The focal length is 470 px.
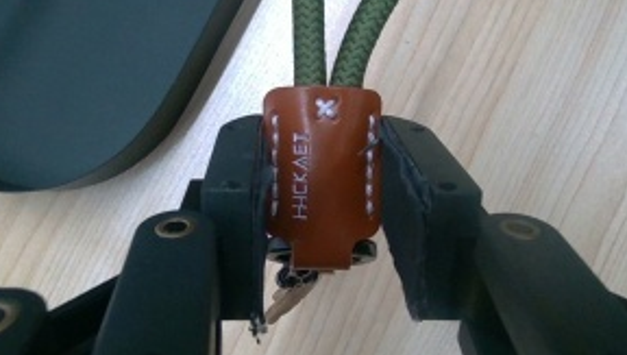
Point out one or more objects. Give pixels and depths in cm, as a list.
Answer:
- dark oval tray (48, 31): 22.8 cm

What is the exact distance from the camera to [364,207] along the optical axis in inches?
3.73

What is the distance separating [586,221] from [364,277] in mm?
103

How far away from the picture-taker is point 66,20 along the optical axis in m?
0.23

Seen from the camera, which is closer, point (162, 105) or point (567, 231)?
point (162, 105)

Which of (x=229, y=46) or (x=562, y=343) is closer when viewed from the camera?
(x=562, y=343)

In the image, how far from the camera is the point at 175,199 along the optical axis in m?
0.22

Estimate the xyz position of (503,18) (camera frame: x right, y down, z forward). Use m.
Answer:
(0.088, -0.074, 0.220)

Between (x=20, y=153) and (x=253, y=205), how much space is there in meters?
0.20

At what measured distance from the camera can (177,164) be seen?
22.5cm

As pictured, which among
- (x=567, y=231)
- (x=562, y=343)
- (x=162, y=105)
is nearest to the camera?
(x=562, y=343)

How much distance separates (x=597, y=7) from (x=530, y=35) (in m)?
0.03

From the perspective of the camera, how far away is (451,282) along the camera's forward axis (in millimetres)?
82

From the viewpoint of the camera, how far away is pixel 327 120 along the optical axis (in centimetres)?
9.1

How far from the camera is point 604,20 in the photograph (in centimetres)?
21.9

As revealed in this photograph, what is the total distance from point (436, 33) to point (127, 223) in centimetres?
17.2

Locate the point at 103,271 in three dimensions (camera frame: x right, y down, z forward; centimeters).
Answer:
(-10.2, 4.5, 22.5)

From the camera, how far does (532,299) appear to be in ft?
0.20
